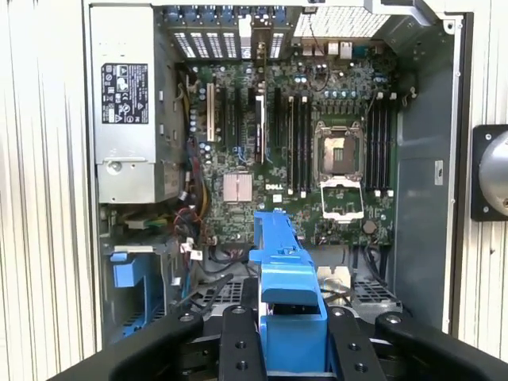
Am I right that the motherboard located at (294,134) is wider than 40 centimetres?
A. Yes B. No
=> B. No
